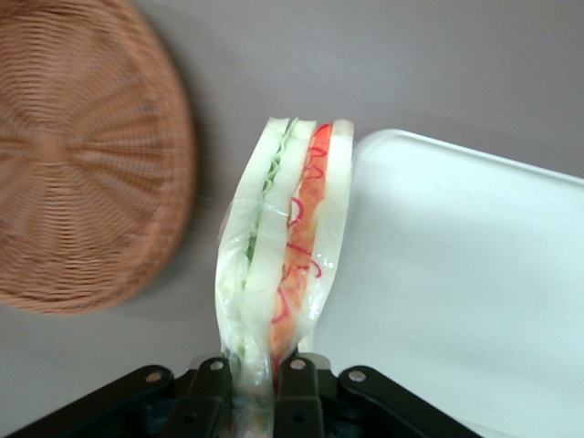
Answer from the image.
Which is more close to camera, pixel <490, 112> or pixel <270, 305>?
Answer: Pixel <270, 305>.
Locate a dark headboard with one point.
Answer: Can't see any dark headboard.
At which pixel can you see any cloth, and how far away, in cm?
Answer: Not in the image.
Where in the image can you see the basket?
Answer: <82, 164>
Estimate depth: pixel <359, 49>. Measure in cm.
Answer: Around 28.0 centimetres.
